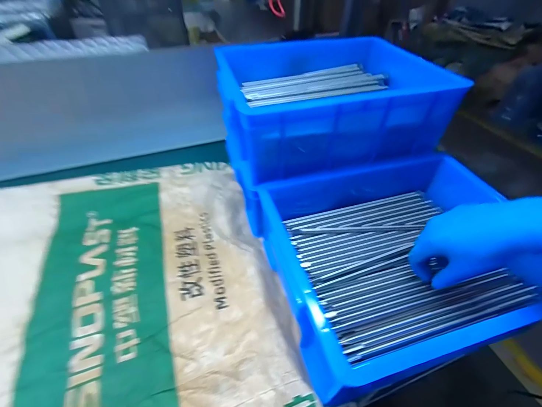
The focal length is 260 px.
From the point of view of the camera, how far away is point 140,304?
38.0 centimetres

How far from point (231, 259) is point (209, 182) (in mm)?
209

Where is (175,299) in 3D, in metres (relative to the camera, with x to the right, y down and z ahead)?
(-0.136, 0.137, 0.377)

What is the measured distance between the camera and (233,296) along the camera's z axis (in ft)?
1.243

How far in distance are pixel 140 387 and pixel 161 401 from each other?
0.032 metres

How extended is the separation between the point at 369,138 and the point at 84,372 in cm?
49.6

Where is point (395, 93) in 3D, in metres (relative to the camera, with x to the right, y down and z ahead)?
(0.170, -0.150, 0.363)

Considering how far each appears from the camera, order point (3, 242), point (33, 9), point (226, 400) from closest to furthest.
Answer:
point (226, 400), point (3, 242), point (33, 9)

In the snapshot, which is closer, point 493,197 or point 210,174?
point 493,197

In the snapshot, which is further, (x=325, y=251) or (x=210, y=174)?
(x=210, y=174)

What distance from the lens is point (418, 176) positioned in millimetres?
466

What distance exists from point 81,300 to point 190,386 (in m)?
0.203

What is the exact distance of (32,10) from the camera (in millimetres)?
1676

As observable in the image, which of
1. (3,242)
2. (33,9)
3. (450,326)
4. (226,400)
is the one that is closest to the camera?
(450,326)

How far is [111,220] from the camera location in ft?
1.619

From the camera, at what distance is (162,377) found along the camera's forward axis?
1.062ft

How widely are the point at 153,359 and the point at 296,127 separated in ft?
1.157

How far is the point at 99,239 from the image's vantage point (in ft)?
1.501

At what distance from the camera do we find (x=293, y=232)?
40.2 cm

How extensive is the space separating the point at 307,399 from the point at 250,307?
0.398ft

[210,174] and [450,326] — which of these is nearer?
[450,326]

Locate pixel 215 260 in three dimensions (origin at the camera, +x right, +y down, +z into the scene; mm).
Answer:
(-91, 94, 435)

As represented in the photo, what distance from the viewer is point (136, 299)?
0.384m
